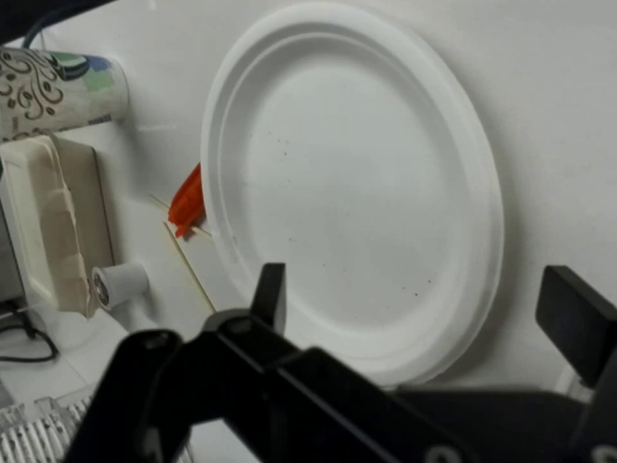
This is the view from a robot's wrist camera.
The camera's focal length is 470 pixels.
### From this vantage point, how far off is the surface at x=292, y=195 (cm)?
It's roughly 31.4 centimeters from the lens.

### What's the depth of the surface at x=98, y=287 in this frame (cm)?
It's 53.1 centimeters away.

### Distance, the surface at x=172, y=197 to the surface at x=290, y=30 (cm)?
I'd say 23.3 centimeters.

### Is it more than 60 centimeters from the camera to the surface at x=9, y=217? (Y/N)
Y

### From the camera, how far is the surface at x=152, y=199 (cm)?
Maybe 48.2 centimeters.

